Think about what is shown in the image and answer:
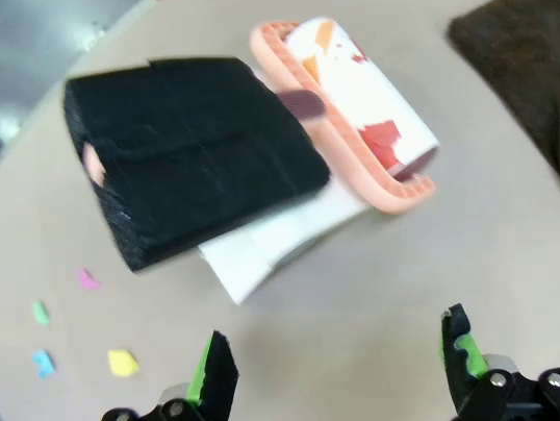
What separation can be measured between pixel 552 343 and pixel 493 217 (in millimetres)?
100

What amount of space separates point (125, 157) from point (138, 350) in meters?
0.192

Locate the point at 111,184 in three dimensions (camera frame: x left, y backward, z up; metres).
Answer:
(0.053, -0.112, 0.008)

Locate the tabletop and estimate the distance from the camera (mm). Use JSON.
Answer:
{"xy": [382, 271], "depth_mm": 230}

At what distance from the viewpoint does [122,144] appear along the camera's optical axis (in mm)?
120

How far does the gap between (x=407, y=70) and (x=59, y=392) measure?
0.386 meters

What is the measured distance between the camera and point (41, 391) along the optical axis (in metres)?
0.273

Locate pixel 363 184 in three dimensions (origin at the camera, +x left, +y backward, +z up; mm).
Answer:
(-40, -177, 12)

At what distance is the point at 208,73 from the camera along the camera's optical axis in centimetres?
15.4

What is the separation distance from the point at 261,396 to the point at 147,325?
0.317 ft

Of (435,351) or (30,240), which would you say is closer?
(435,351)

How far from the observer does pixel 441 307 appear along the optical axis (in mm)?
220

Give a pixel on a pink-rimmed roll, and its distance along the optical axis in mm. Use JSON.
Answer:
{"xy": [356, 104], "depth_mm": 187}

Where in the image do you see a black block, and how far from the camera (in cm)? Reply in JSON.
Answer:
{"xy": [189, 152], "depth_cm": 13.0}

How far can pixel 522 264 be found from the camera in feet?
0.693

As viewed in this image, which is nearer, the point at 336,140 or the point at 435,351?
the point at 336,140

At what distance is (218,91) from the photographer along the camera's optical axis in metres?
0.151

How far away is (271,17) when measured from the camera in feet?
0.880

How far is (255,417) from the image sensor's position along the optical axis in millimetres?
235

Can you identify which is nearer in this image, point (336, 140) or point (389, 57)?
point (336, 140)
